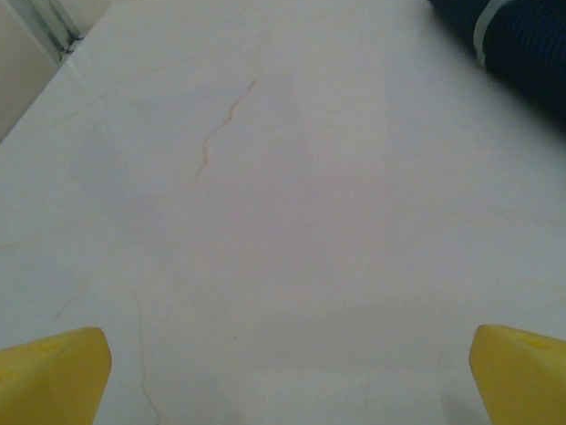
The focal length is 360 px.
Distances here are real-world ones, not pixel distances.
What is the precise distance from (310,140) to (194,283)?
0.327ft

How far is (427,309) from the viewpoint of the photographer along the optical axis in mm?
132

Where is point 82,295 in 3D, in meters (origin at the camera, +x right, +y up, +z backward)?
(-0.096, -0.040, -0.171)

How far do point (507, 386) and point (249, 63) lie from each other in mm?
253

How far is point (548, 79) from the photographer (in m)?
0.161

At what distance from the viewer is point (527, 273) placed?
0.432 ft

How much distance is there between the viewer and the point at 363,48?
0.247 metres

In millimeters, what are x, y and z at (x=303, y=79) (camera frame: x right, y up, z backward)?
(14, 89, -240)

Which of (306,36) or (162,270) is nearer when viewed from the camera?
(162,270)

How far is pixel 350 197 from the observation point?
0.172 m

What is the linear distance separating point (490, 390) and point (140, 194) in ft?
0.609

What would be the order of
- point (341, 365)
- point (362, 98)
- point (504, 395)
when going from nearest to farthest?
point (504, 395) < point (341, 365) < point (362, 98)

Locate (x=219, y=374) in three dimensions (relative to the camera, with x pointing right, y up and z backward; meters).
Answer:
(-0.024, -0.061, -0.134)

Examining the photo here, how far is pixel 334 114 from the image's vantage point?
211 mm

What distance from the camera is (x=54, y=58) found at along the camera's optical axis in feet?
1.376

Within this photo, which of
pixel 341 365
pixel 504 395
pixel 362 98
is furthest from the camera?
pixel 362 98

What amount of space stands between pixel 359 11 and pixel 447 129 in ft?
0.497

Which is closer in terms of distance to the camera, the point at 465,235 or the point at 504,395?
the point at 504,395

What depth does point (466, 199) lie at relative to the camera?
0.157 metres

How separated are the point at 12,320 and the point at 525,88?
27.4 cm

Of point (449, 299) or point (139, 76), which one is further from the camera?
point (139, 76)

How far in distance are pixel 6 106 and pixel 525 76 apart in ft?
1.428

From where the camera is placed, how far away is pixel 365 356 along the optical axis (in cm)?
12.6
